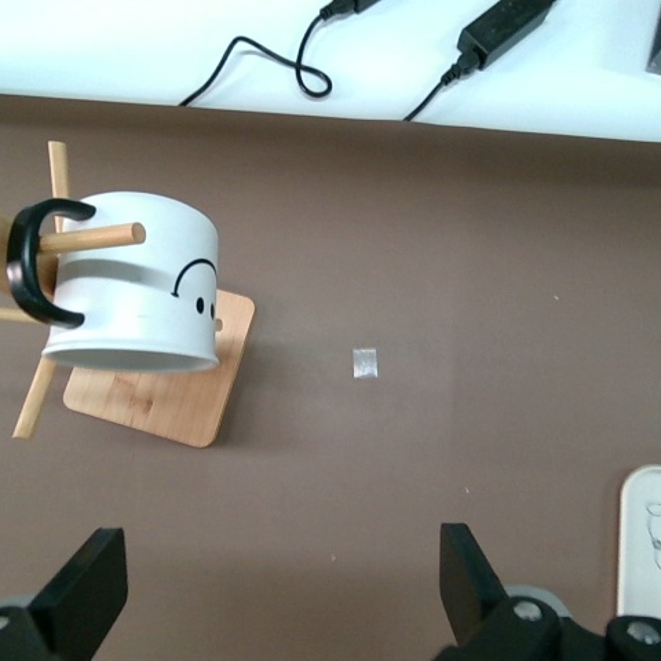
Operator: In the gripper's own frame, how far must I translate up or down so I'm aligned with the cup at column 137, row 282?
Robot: 80 millimeters up.
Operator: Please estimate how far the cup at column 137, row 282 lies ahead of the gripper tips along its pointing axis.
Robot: Roughly 114 millimeters.
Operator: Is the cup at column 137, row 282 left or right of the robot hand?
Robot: Left.
